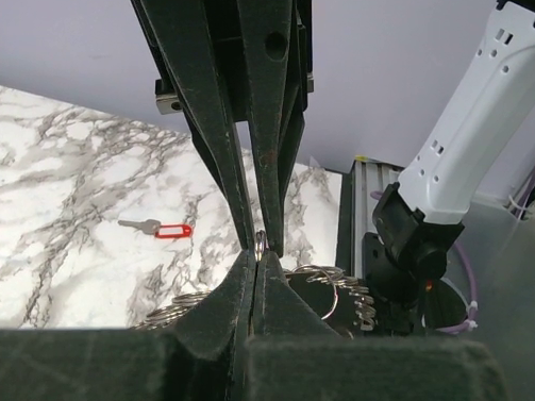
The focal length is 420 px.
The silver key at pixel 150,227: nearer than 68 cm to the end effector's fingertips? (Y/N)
Y
